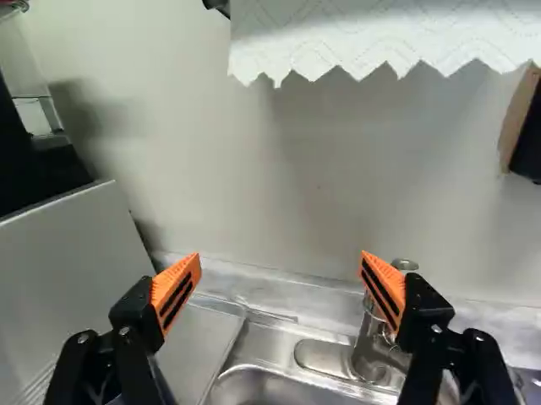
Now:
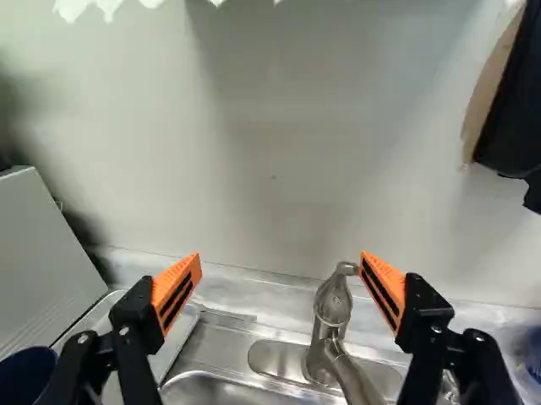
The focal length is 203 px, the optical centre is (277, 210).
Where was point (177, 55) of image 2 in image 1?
[244, 88]
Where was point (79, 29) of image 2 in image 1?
[160, 66]
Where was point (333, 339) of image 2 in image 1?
[383, 334]
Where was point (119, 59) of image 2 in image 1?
[193, 91]
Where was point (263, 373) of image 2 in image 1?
[308, 369]
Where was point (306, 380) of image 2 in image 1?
[351, 377]
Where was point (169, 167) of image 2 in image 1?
[226, 180]
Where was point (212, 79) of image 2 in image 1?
[272, 106]
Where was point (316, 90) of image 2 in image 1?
[364, 113]
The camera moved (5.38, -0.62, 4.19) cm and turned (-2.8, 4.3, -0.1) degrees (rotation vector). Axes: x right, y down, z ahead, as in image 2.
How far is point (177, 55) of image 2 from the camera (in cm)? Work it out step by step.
In image 1: (244, 88)
Lens distortion: small
Corrected for the turn = (244, 88) rotated by (2.8, -4.3, 0.1) degrees = (227, 72)
Parallax in x = 227 - 177 = 50 px
Pixels from centre = 227 - 277 = -50 px
Depth = (focal length * move right - pixels from centre * move ahead) / parallax = (203 * 5.38 - (-50) * 4.19) / 50 = (1092.14 - (-209.5)) / 50 = 1301.64 / 50 = 26.0 cm
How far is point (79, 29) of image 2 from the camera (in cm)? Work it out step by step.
In image 1: (160, 66)
Lens distortion: too large to triangulate
Depth ~ 26.2 cm
